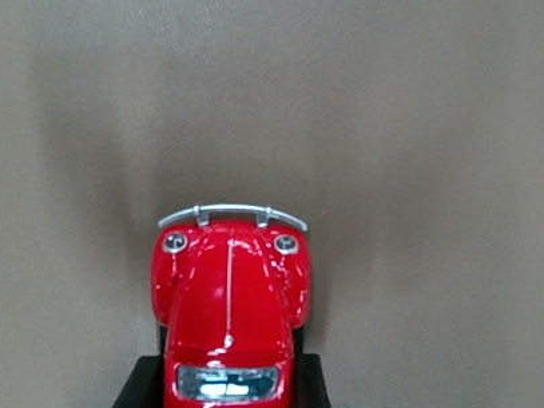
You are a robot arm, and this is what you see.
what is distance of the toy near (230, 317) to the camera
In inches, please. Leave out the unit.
5.2
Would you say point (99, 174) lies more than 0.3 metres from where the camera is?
no
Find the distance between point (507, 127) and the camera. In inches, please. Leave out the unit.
6.2
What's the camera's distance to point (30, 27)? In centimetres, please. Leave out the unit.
14.5
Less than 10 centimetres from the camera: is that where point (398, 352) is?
no
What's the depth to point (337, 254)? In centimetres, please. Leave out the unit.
16.3
